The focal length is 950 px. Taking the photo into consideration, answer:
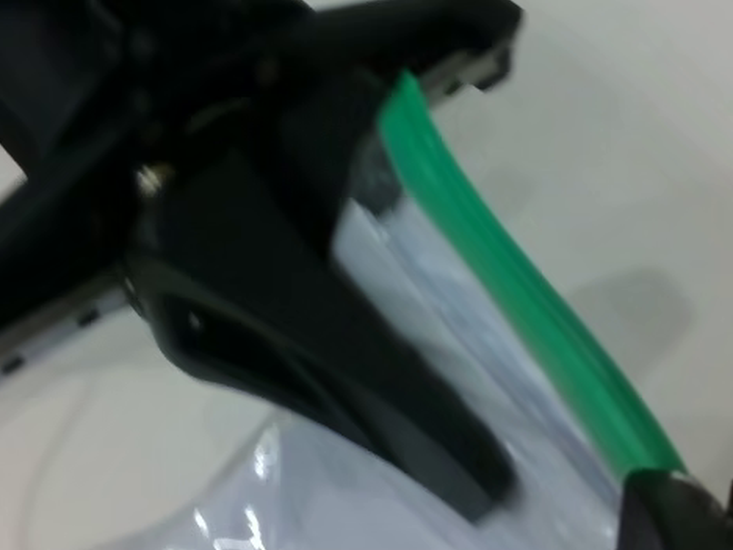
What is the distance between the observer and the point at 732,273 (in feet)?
0.92

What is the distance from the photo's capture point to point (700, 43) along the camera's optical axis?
0.35 meters

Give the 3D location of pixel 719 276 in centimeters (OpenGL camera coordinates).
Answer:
(10.2, 0.0, -28.2)

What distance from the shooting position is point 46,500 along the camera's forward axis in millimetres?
327

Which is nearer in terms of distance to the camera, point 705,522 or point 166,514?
point 705,522

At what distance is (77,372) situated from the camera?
0.36m

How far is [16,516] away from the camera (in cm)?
32.7

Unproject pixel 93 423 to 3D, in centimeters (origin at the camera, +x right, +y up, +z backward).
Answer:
(-9.9, -5.4, -34.2)

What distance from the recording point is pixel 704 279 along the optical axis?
0.930 feet

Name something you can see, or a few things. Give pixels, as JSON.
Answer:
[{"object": "green zipper", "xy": [516, 289]}]

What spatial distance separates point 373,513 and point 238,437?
0.06 m

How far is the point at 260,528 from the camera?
0.28 m

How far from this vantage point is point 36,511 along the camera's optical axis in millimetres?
325

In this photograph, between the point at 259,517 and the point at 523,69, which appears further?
the point at 523,69

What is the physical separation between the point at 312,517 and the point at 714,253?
0.14 meters

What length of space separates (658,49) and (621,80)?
0.02 meters

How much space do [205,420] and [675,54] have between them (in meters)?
0.21

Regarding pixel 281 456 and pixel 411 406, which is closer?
pixel 411 406
